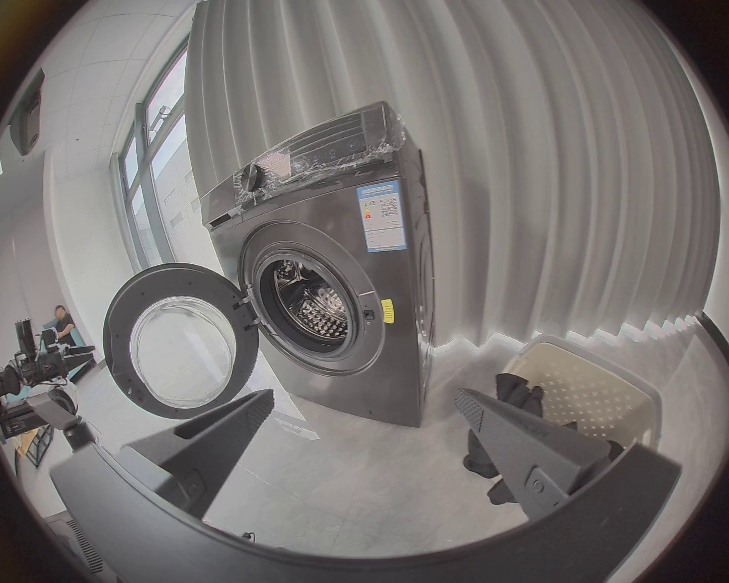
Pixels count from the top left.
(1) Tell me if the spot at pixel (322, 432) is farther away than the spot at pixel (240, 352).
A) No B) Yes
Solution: B
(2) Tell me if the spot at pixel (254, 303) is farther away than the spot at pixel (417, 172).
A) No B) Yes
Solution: B
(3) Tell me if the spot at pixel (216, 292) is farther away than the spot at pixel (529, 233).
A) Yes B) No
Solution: B
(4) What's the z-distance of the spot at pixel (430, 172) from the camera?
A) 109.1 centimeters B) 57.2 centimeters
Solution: B
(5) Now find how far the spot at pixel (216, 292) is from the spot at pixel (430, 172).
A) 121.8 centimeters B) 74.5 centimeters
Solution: B
